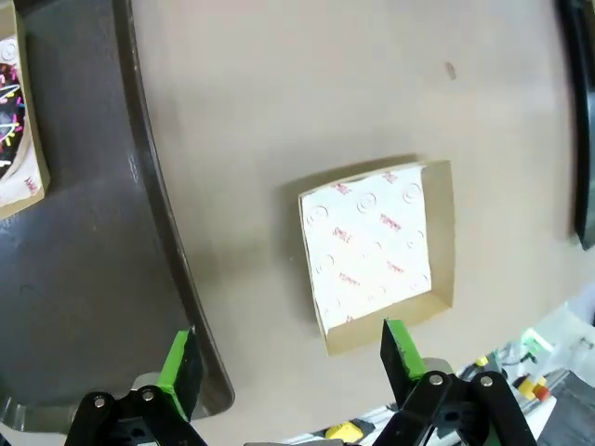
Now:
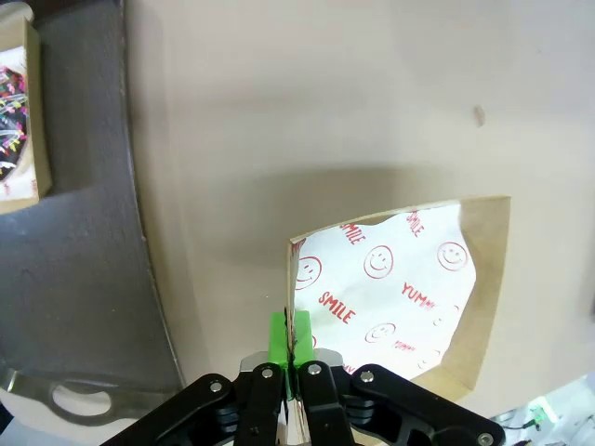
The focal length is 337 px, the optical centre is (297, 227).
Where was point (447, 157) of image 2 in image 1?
[431, 107]
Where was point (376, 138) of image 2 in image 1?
[371, 96]
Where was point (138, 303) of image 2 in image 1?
[159, 291]
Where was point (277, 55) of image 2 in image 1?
[277, 27]
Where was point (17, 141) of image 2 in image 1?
[11, 134]
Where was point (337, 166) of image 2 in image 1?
[341, 124]
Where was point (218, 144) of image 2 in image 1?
[230, 114]
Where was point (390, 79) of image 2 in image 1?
[376, 43]
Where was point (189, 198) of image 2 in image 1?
[204, 171]
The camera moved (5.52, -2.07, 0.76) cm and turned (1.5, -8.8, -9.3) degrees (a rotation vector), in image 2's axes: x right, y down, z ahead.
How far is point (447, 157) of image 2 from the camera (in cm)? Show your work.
Match in image 1: (431, 107)
Lens distortion: too large to triangulate
Estimated depth ≈ 23.6 cm
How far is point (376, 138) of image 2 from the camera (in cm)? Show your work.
Match in image 1: (371, 96)
Lens distortion: too large to triangulate
Estimated depth ≈ 23.0 cm
